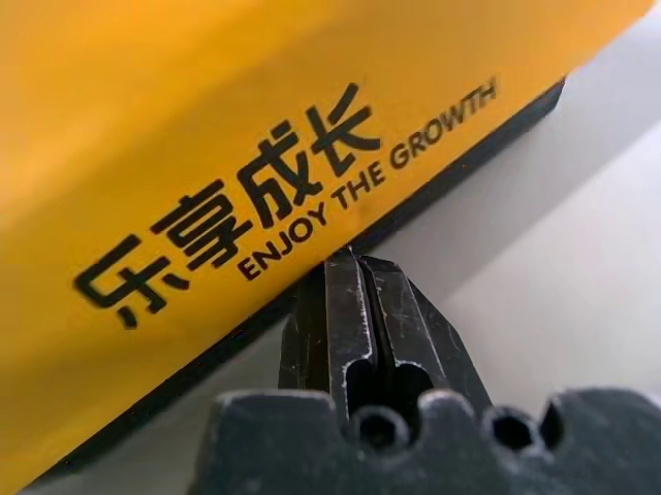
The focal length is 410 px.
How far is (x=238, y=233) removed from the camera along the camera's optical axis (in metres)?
0.067

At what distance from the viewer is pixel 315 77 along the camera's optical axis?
62 mm

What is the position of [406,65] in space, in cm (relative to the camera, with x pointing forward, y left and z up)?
(6.5, -1.3, 2.9)

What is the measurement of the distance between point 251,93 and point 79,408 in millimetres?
60

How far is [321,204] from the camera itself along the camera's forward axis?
7.2 centimetres

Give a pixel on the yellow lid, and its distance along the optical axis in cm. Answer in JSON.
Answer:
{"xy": [206, 123], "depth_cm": 6.1}

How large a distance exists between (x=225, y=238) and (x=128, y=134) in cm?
2.1

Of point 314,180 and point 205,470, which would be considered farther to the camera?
point 314,180

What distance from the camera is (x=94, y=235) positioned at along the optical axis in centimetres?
6.1

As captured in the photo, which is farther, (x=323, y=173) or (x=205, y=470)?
(x=323, y=173)

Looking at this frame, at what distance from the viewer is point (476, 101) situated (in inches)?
3.04

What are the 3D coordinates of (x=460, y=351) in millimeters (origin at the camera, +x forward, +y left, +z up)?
(64, -21, -17)

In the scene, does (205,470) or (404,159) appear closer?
(205,470)

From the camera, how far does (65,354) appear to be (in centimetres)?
6.4

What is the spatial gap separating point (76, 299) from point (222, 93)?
39 millimetres

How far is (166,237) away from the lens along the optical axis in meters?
0.061

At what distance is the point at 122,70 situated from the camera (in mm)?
58
